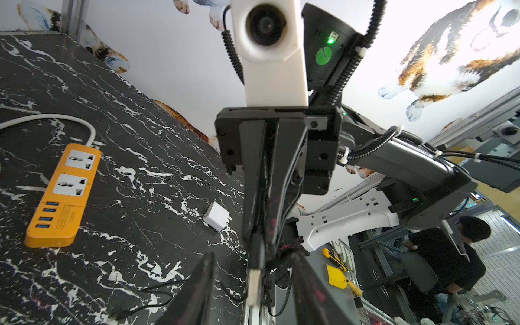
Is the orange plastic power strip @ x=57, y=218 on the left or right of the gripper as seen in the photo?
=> left
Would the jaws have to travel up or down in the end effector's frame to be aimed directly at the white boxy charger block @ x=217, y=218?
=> down
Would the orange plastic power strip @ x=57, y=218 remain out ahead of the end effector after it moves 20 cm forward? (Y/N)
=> N
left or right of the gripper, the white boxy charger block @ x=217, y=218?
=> left
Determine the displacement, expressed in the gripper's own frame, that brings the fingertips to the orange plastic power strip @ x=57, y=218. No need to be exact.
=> 28 cm left, 10 cm down, 13 cm forward
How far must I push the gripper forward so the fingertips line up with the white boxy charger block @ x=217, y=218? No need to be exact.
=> 28 cm
